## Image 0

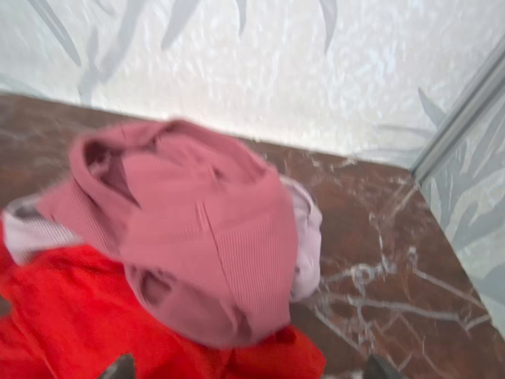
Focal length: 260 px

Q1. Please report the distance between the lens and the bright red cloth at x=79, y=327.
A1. The bright red cloth at x=79, y=327 sits about 7.1 inches away.

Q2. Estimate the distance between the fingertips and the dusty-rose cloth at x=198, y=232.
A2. It's 3.4 inches.

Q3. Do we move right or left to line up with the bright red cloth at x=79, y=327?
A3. From what I can see, left.

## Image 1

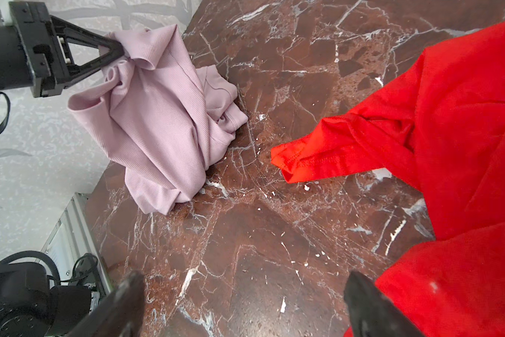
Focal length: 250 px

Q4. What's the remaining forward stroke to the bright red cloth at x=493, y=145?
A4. Around 4.0 inches to go.

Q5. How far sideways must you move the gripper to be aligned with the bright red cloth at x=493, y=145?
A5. Looks like 7.4 inches to the right.

